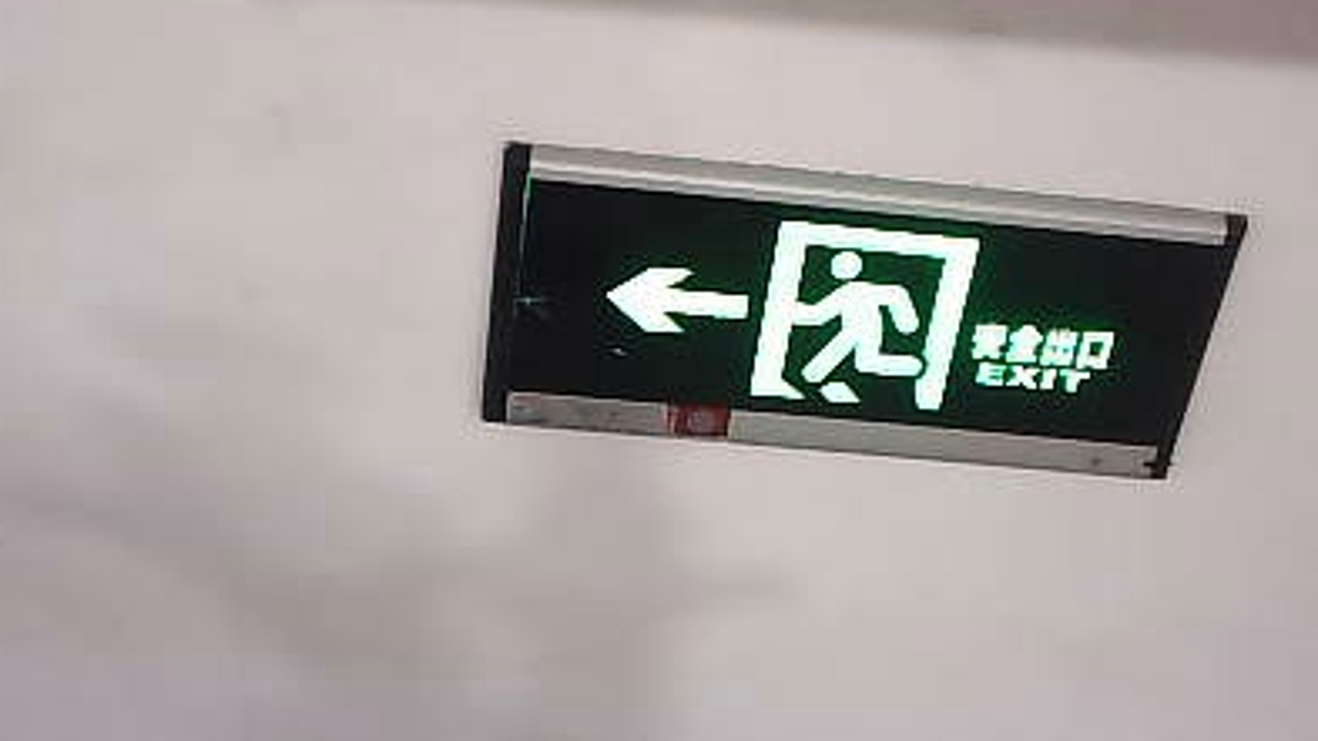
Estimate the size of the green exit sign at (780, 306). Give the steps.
Real span ≈ 38.5 cm
Endpoints: (493, 281), (1205, 344)
Apparent span = √((1205 − 493)² + (344 − 281)²) = 715 px
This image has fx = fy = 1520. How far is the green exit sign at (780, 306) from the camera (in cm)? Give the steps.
Depth = focal length × real span ÷ apparent span = 1520 × 38.5 ÷ 715 = 81.8 cm
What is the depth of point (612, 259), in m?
0.78
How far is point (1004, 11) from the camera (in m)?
0.74
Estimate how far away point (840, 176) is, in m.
0.77
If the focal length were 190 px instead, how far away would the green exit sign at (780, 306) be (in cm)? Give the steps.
Depth = focal length × real span ÷ apparent span = 190 × 38.5 ÷ 715 = 10.2 cm
